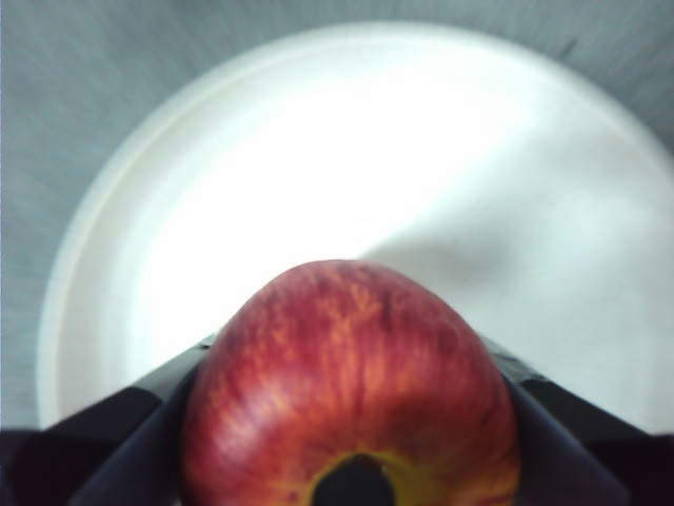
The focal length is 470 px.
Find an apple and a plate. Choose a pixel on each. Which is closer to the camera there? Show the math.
Apple: pixel (344, 363), depth ≈ 7.9 cm
Plate: pixel (436, 153), depth ≈ 16.3 cm
Compare the depths: 7.9 < 16.3
Closer: apple
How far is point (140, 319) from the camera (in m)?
0.161
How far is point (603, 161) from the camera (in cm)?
14.9
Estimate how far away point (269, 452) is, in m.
0.077
